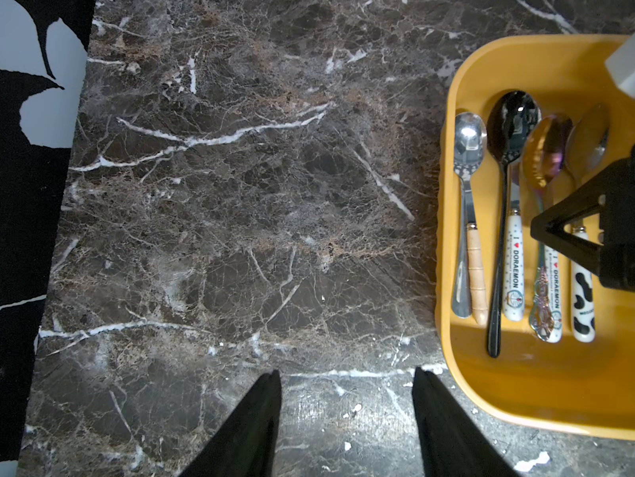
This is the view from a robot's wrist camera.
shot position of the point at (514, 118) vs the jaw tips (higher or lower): Higher
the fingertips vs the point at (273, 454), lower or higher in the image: Higher
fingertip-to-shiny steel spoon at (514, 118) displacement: Right by 14.4 cm / up by 6.6 cm / forward by 17.7 cm
